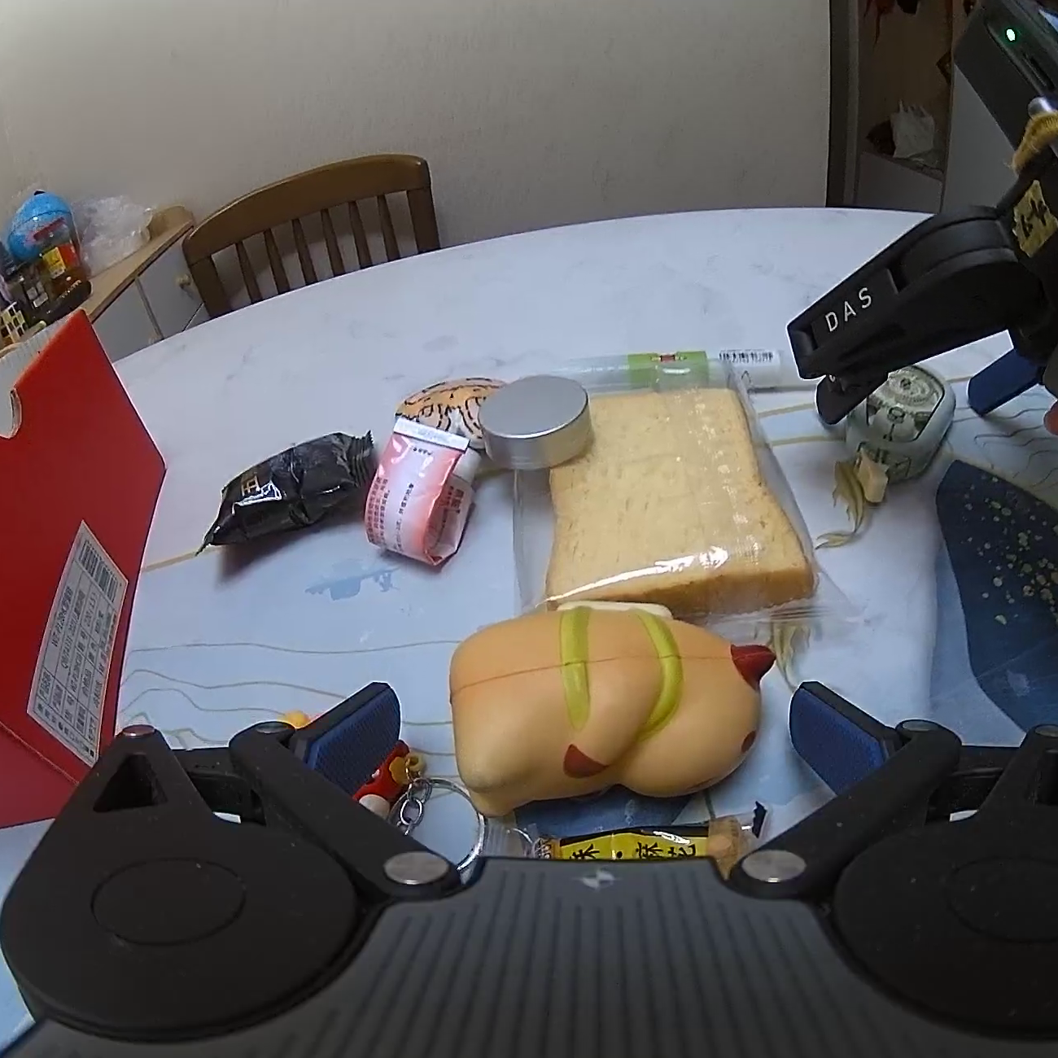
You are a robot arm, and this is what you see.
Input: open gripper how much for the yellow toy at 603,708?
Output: I'd estimate 43 millimetres.
